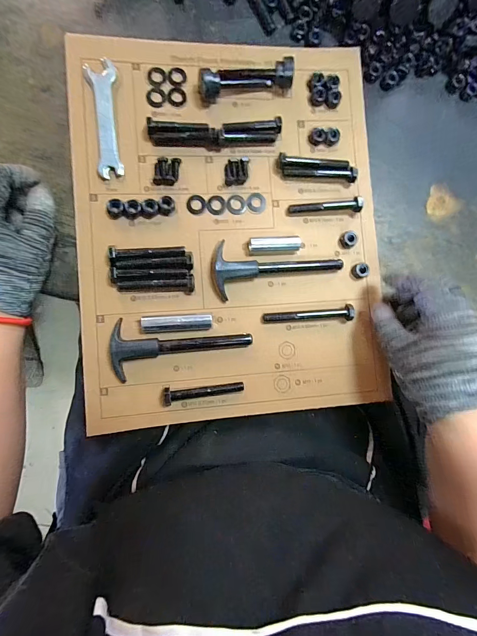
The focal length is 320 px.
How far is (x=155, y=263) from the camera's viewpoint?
0.304m

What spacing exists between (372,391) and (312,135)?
0.274 m

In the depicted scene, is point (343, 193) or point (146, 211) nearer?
point (146, 211)

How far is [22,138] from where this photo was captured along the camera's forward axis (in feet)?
1.010

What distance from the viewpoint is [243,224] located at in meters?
0.326

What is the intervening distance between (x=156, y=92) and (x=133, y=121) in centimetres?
3.9

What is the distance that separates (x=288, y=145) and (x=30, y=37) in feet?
0.889

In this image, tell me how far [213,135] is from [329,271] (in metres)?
0.178

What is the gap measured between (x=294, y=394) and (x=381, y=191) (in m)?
0.238

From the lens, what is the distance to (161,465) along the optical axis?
303mm

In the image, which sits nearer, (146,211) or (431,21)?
(146,211)

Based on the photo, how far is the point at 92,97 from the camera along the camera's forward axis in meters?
0.306

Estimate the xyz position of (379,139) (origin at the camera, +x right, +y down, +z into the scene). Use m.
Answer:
(0.155, -0.195, 0.349)

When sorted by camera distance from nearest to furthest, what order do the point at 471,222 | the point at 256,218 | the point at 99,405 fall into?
1. the point at 99,405
2. the point at 256,218
3. the point at 471,222

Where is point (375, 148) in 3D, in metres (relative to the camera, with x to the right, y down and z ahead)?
(0.150, -0.185, 0.347)

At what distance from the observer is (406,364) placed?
10.55 inches

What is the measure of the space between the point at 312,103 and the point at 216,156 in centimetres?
12.2

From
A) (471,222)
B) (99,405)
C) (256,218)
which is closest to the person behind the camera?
(99,405)

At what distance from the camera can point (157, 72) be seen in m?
0.317

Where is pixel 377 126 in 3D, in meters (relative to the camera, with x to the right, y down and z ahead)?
(0.152, -0.209, 0.348)

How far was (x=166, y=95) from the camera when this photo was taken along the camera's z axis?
32.0 cm

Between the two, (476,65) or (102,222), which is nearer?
(102,222)

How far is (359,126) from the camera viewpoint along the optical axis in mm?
343
